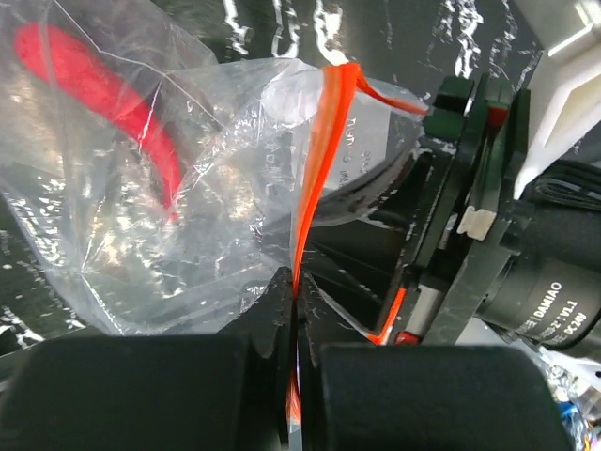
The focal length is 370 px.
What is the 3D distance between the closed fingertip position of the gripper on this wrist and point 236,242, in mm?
208

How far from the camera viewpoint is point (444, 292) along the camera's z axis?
0.406 ft

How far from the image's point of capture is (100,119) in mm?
267

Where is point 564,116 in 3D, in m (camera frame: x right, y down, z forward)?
(0.067, -0.029, 0.093)

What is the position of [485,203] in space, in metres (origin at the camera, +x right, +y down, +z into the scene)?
(0.046, -0.006, 0.091)

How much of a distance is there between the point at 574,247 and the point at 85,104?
0.973ft

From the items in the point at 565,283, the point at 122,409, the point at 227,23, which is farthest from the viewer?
the point at 227,23

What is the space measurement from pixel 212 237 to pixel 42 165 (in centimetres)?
14.2

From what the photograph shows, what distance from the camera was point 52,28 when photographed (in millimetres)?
233

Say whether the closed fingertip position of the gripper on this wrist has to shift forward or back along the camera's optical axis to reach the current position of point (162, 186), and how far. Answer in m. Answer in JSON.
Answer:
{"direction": "forward", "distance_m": 0.155}

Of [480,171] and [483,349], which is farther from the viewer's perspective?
[480,171]

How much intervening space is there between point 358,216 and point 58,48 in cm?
23.6

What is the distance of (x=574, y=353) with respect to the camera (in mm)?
121

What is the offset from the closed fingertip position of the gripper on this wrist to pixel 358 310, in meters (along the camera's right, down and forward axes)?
(0.026, 0.015, 0.006)

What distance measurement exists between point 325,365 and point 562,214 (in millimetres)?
115

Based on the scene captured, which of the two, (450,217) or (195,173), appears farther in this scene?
(195,173)

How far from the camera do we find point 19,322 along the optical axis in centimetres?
31.2

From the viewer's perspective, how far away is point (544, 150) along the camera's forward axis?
98 millimetres

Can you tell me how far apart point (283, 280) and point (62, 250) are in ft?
0.845

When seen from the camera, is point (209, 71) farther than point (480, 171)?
Yes

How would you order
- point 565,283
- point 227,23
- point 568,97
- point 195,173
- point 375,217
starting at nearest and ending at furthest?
point 568,97, point 565,283, point 375,217, point 227,23, point 195,173

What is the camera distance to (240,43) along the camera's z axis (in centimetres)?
27.4

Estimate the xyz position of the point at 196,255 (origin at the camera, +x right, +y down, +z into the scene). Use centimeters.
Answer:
(-9.9, 2.4, 34.3)

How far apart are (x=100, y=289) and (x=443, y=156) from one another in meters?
0.321

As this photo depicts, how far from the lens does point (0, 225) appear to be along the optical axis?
273mm

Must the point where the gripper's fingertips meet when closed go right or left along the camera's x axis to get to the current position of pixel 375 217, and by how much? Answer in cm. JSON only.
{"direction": "right", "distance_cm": 2.9}

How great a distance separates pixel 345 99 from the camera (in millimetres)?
114
